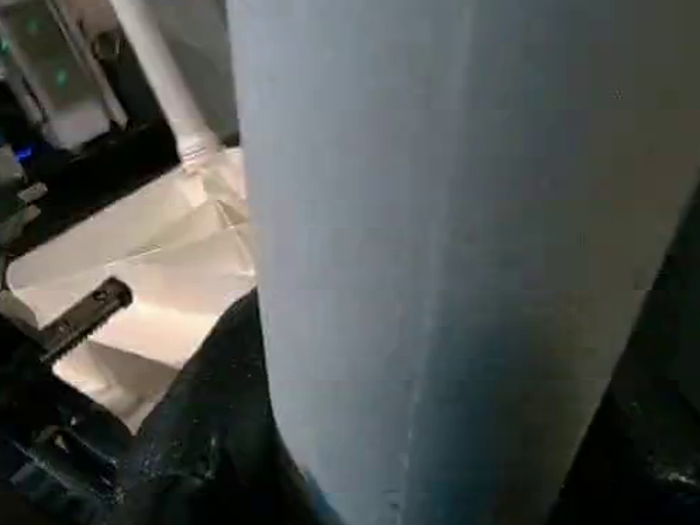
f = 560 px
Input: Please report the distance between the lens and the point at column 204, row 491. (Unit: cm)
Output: About 6.5 centimeters
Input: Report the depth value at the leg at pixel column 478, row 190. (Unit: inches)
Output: About 1.7 inches
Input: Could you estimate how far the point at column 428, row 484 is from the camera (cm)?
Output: About 6.4 centimeters
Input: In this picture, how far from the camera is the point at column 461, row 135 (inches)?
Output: About 1.6 inches
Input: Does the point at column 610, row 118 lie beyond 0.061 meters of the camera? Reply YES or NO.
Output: NO
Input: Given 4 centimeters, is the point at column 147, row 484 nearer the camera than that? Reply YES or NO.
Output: NO
